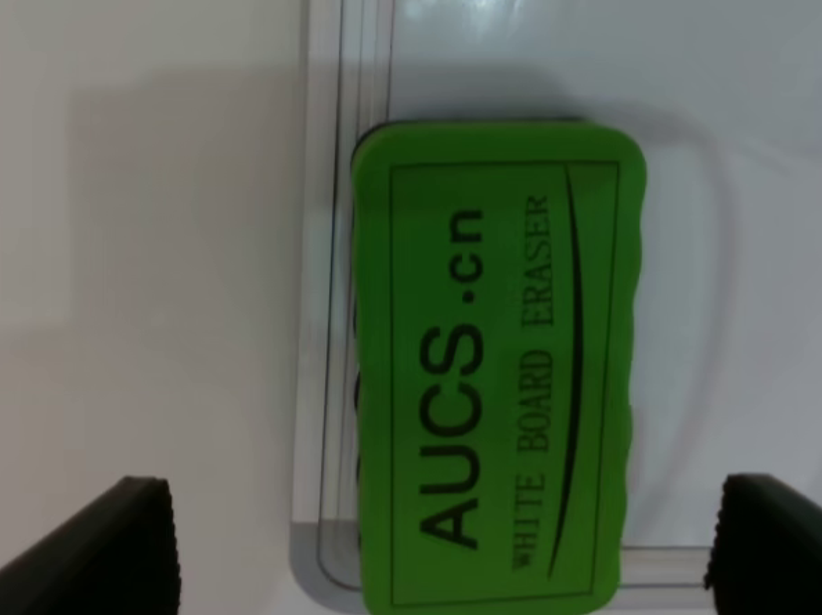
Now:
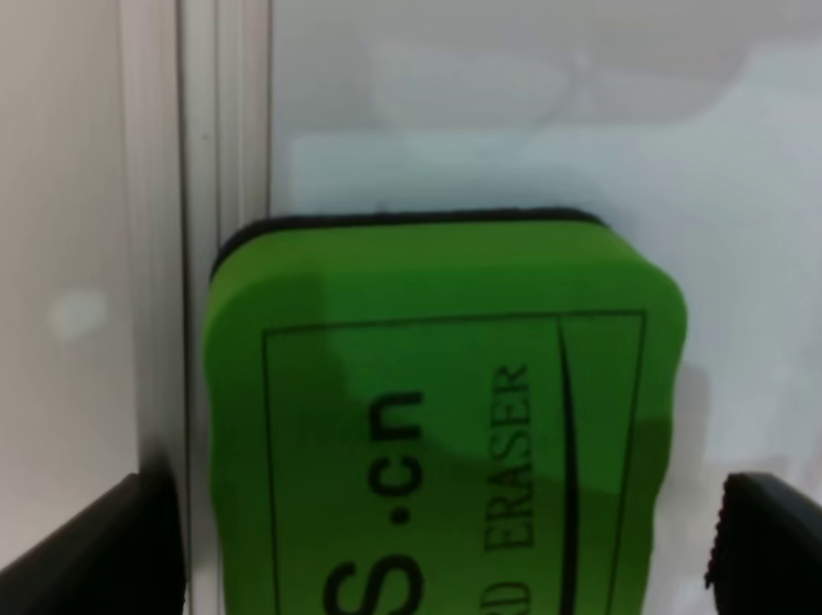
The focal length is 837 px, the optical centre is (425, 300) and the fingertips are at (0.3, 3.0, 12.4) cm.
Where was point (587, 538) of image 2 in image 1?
[588, 320]
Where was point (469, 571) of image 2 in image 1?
[512, 340]
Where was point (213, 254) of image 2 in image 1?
[354, 144]
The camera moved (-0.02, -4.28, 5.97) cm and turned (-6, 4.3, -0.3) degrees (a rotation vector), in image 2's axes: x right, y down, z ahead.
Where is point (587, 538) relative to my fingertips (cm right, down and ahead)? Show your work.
Match in image 1: (588, 320)
Lens distortion: small
Corrected for the turn = (588, 320) rotated by (6, -4.3, 0.3) degrees = (524, 233)
Parallax in y = 233 - 538 = -305 px
Pixels from centre = 233 - 300 = -67 px
Depth = (focal length * move down - pixels from centre * move ahead) / parallax = (837 * (-4.28) - (-67) * 5.97) / (-305) = (-3582.36 - (-399.99)) / (-305) = -3182.37 / (-305) = 10.4 cm
Right of the camera = (x - centre x) * depth / focal length = (587 - 425) * 10.4 / 837 = 2.0 cm
Down from the camera = (y - centre y) * depth / focal length = (538 - 300) * 10.4 / 837 = 3.0 cm
From the fingertips = (right, down, depth) - fingertips = (2.0, 3.0, 10.4) - (0.3, 3.0, 12.4) = (1.7, 0.0, -2.0) cm
Between the fingers? yes
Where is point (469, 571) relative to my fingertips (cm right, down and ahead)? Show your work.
Match in image 1: (512, 340)
Lens distortion: small
Corrected for the turn = (512, 340) rotated by (6, -4.3, 0.3) degrees = (449, 253)
Parallax in y = 253 - 571 = -318 px
Pixels from centre = 253 - 300 = -47 px
Depth = (focal length * move down - pixels from centre * move ahead) / parallax = (837 * (-4.28) - (-47) * 5.97) / (-318) = (-3582.36 - (-280.59)) / (-318) = -3301.77 / (-318) = 10.4 cm
Right of the camera = (x - centre x) * depth / focal length = (469 - 425) * 10.4 / 837 = 0.5 cm
Down from the camera = (y - centre y) * depth / focal length = (571 - 300) * 10.4 / 837 = 3.4 cm
From the fingertips = (right, down, depth) - fingertips = (0.5, 3.4, 10.4) - (0.3, 3.0, 12.4) = (0.2, 0.4, -2.0) cm
Between the fingers? yes
